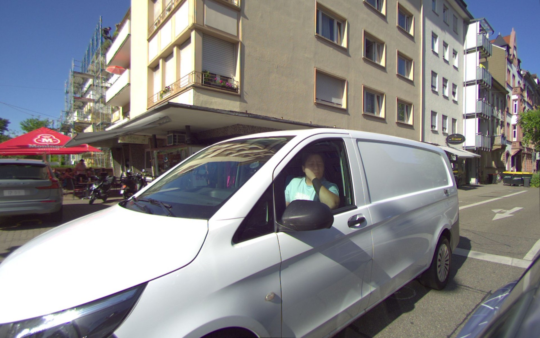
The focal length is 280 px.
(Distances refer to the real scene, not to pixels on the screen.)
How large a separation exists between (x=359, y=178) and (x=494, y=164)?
38275 mm

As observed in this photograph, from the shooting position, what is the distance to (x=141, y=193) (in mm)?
2472

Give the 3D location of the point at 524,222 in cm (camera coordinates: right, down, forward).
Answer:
(738, 154, 797)

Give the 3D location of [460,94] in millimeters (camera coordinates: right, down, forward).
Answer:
(16424, -5814, 23644)

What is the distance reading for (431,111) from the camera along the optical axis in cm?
1966

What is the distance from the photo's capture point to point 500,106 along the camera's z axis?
32.8 meters

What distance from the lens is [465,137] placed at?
2088 cm

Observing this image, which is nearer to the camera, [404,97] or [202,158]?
[202,158]

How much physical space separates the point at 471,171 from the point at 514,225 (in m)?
24.3

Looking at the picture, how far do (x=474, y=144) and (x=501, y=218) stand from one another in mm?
19259

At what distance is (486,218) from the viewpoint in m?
8.48

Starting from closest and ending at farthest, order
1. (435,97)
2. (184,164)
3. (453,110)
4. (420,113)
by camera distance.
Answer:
(184,164), (420,113), (435,97), (453,110)

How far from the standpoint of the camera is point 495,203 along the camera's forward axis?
12.6m

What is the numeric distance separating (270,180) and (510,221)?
8.73 meters

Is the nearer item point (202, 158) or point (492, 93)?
point (202, 158)

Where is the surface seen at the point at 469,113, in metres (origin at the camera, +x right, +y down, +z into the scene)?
(17.91, -4.38, 24.57)

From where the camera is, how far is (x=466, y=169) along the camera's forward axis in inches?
984

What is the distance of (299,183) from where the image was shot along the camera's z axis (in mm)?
2578

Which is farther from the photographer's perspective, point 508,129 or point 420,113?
point 508,129

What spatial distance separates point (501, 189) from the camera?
2129cm

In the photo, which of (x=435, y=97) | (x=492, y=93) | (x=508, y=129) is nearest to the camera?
(x=435, y=97)

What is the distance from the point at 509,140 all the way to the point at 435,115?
18722 millimetres

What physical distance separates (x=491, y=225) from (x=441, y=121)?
16.0 meters
